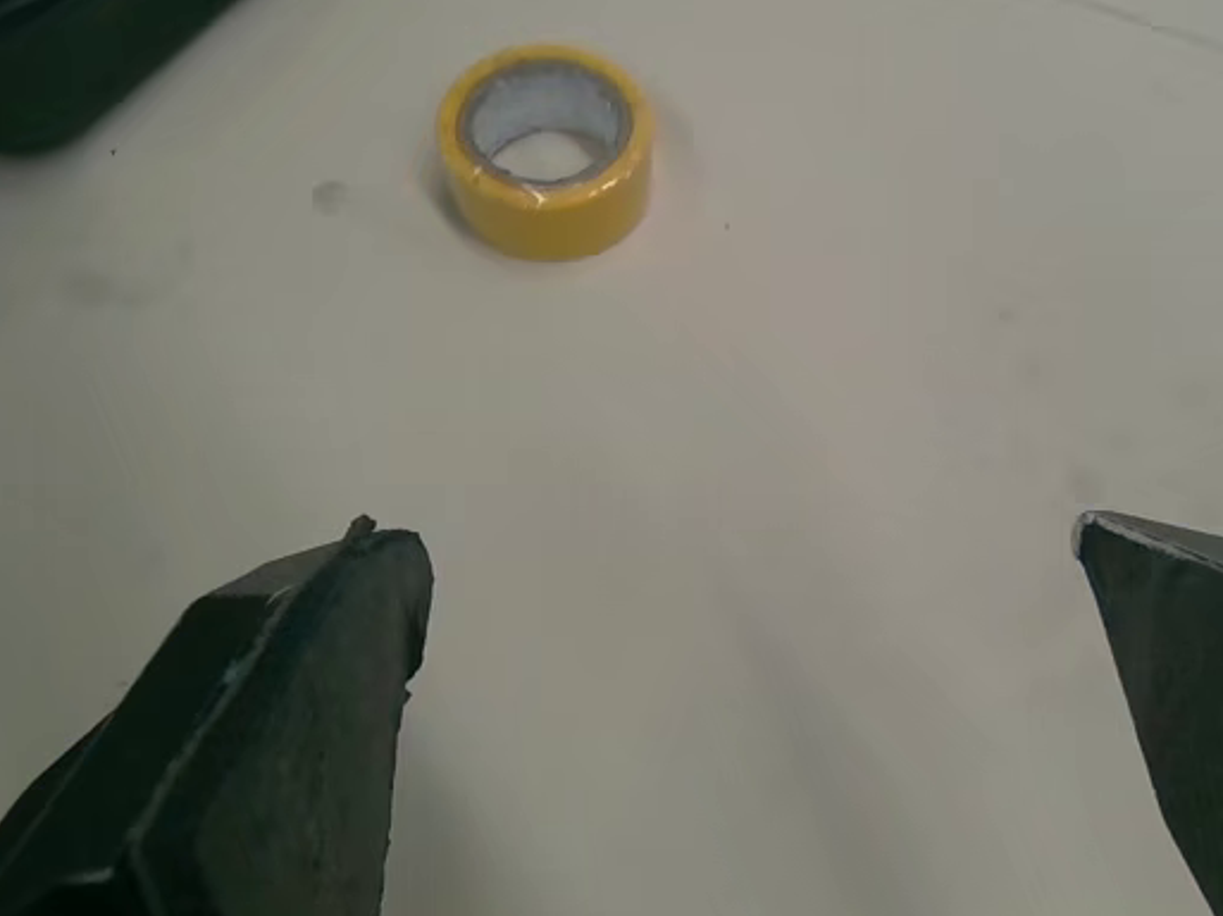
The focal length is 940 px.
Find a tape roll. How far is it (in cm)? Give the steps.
Position in the image: (532, 89)
Endpoints: (442, 152), (649, 152)
Apparent size = 649 - 442 = 207 px
Physical size ≈ 3.9 cm
Distance = focal length × physical size / apparent size = 940 × 3.9 / 207 = 17.7 cm
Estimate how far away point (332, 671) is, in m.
0.074
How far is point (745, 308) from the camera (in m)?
0.177
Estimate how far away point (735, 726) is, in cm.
14.1
